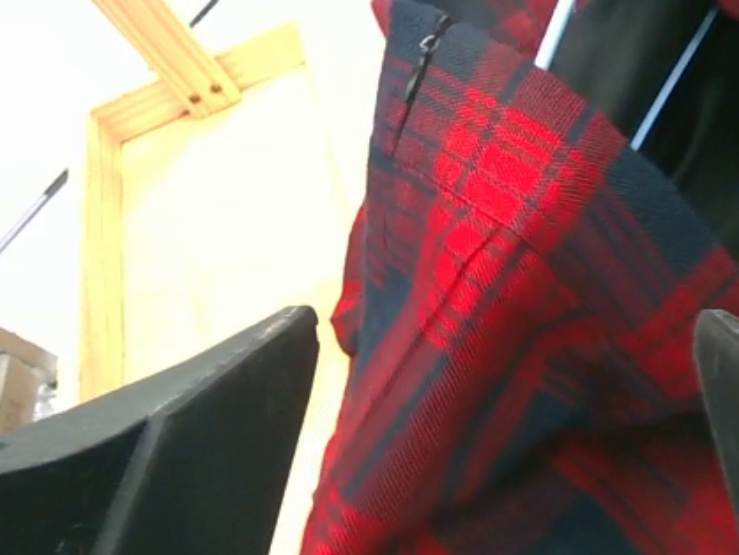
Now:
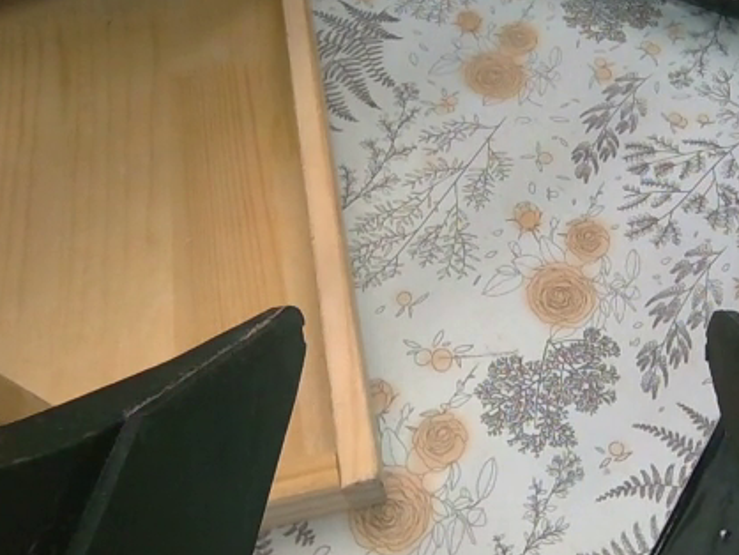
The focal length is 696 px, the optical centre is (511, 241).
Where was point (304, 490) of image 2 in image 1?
out of view
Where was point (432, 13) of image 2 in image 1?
hidden
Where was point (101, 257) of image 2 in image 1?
hidden
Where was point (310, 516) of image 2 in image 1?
out of view
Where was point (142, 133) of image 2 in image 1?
hidden
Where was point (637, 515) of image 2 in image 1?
out of view
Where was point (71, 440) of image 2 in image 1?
on the gripper
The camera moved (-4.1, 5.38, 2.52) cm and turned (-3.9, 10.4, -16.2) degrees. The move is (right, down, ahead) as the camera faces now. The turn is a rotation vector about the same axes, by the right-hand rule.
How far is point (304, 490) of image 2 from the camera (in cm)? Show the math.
Match in image 1: out of view, so can't triangulate
Depth ≈ 28.5 cm
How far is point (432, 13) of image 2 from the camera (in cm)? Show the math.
Match in image 1: hidden, so can't triangulate
Depth ≈ 50.8 cm
